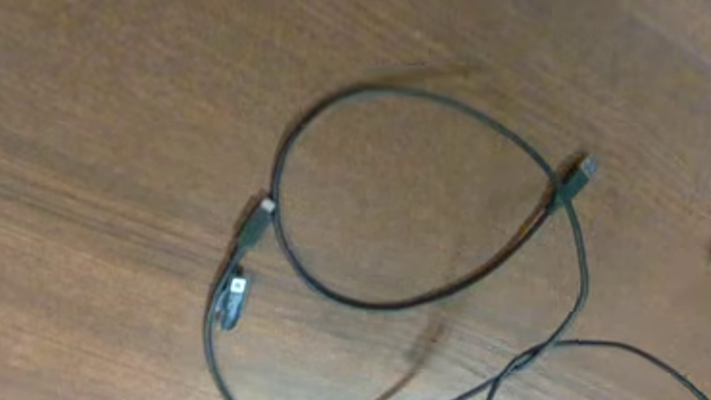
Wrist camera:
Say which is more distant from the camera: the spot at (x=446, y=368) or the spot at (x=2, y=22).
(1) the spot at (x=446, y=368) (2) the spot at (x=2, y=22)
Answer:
1
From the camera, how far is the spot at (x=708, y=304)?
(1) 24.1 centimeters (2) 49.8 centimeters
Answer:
2
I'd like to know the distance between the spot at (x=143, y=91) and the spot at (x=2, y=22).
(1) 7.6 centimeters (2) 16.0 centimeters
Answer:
1
